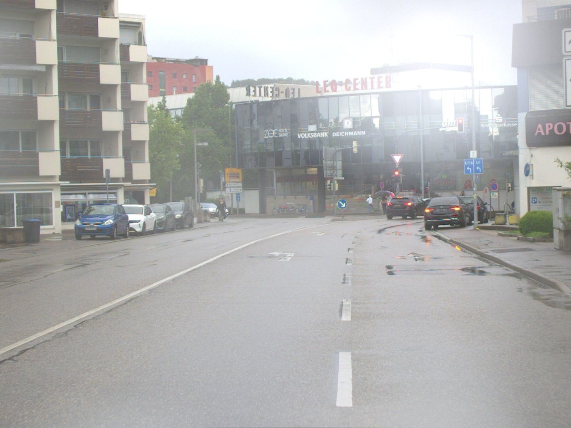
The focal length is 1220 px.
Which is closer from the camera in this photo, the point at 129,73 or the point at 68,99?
the point at 68,99

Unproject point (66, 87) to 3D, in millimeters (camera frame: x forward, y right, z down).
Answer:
(61745, -11035, -6329)

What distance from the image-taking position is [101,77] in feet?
237

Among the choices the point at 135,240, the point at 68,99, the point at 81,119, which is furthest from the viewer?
the point at 81,119

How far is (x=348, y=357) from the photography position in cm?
1147

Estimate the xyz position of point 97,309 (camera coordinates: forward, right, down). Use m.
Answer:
(16.38, -2.52, 1.27)

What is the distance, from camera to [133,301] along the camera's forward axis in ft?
57.2

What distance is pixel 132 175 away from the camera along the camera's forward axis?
73406mm

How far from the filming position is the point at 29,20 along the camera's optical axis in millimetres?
62031

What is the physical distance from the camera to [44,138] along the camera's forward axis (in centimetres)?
6314

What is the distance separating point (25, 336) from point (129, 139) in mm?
60924

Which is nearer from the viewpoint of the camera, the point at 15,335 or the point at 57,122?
the point at 15,335

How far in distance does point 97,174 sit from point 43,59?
495 inches

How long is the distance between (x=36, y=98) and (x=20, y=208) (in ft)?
23.5

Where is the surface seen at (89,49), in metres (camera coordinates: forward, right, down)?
(73.71, -11.80, -9.84)

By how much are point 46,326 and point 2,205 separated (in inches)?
2101

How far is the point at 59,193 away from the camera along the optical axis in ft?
202

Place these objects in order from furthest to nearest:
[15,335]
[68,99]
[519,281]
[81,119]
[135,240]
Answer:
1. [81,119]
2. [68,99]
3. [135,240]
4. [519,281]
5. [15,335]

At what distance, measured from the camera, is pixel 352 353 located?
1198 cm

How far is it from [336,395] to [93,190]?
63842mm

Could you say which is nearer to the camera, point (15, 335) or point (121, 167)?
point (15, 335)

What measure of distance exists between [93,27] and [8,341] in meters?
60.3

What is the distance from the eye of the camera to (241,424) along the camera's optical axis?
26.8 feet
